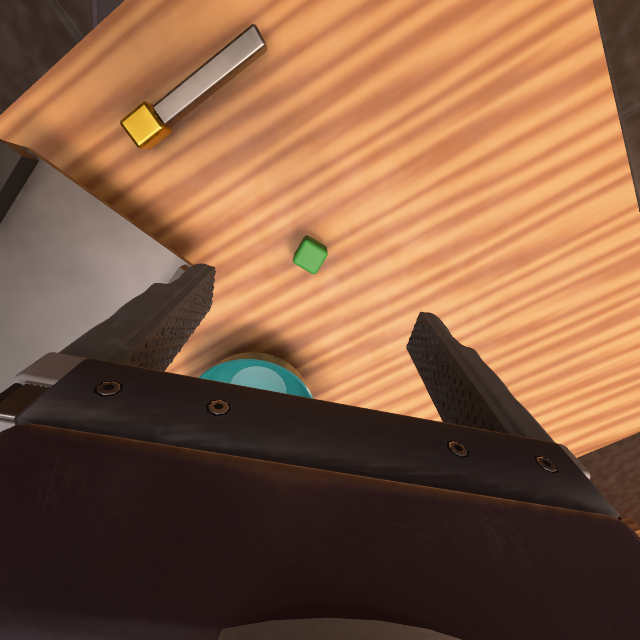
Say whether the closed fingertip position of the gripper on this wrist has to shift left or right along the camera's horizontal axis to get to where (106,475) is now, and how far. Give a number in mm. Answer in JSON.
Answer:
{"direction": "left", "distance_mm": 28}

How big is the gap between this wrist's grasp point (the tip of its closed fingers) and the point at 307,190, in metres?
0.197

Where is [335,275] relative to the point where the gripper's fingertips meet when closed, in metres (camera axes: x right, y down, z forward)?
(0.019, -0.043, 0.189)

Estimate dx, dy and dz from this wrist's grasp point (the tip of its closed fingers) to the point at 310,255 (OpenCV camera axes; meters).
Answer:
(-0.007, -0.058, 0.149)

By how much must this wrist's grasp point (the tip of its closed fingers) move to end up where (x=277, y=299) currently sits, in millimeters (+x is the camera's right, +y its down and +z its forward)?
(-46, -17, 199)

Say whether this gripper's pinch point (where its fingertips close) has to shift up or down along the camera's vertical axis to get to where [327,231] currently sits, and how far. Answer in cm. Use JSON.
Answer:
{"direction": "up", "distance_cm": 8.7}

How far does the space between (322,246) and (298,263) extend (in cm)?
3.1

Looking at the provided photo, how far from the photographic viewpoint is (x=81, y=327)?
309mm

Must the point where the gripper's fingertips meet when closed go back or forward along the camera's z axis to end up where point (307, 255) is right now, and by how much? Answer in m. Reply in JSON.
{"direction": "forward", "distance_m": 0.149}

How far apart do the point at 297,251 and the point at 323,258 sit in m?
0.027

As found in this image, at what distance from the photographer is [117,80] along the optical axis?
0.299 metres

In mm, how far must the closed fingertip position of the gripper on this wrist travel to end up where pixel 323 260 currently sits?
162

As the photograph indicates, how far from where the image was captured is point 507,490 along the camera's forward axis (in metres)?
0.065

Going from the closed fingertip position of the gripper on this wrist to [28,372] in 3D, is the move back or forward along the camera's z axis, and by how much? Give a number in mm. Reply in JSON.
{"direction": "back", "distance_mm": 109}

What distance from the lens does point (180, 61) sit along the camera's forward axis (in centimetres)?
29.5

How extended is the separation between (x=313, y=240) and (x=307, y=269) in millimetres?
31

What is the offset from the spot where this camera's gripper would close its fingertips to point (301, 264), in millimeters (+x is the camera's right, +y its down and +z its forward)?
(-16, -50, 153)

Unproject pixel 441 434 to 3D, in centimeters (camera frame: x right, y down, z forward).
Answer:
(2.7, 2.5, 7.5)

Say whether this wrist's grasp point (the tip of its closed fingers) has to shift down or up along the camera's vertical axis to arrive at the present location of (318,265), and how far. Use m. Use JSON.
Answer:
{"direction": "up", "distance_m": 0.049}

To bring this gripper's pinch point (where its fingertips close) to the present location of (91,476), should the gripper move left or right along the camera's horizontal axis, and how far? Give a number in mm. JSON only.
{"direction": "left", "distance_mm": 30}
